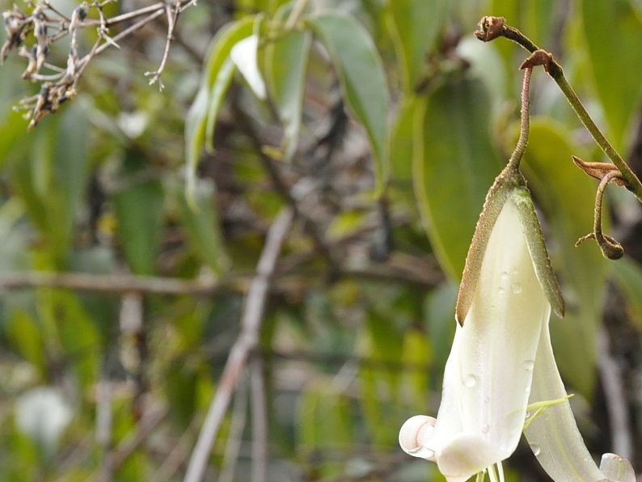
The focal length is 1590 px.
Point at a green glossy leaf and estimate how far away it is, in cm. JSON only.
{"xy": [568, 259], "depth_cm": 39.6}
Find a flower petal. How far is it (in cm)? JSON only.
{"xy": [493, 354], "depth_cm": 24.2}
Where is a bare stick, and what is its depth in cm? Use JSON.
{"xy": [209, 439], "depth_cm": 40.6}
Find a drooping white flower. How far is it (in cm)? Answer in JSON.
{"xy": [508, 365], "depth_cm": 24.0}
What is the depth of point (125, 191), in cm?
48.5
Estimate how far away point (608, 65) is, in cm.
41.8
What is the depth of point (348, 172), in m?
0.552
